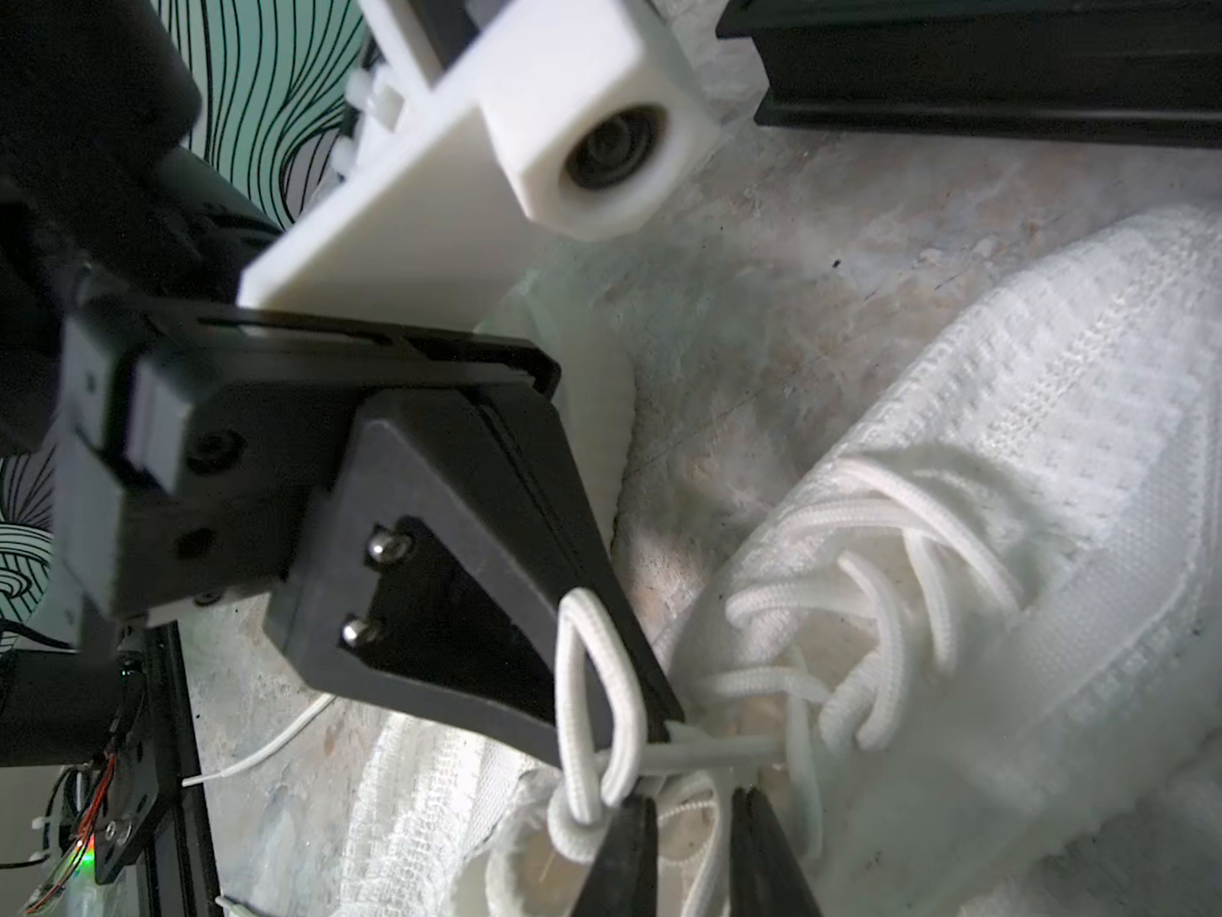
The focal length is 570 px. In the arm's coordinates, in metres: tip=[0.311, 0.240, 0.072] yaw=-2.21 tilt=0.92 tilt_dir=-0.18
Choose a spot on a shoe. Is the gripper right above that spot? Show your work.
Shoe: at (995, 615)
Going straight down, the gripper lands at: (697, 817)
Gap right in the image ≈ 0.051 m
Gap up in the image ≈ 0.033 m
Image right, in the arm's axes = (cos(yaw), sin(yaw)) = (cos(-2.21), sin(-2.21)) = (-0.597, -0.803)
Image up, in the arm's axes = (-sin(yaw), cos(yaw)) = (0.803, -0.597)
Move = gap right * image right + gap up * image up = 0.051 * (-0.597, -0.803) + 0.033 * (0.803, -0.597) = (-0.004, -0.061) m
Goal = tip + move = (0.311, 0.240) + (-0.004, -0.061) = (0.307, 0.179) m
Length of the move = sqrt((-0.004)^2 + (-0.061)^2) = 0.061 m
Lined up (within 0.02 m)? 0.061 >= 0.02, so no
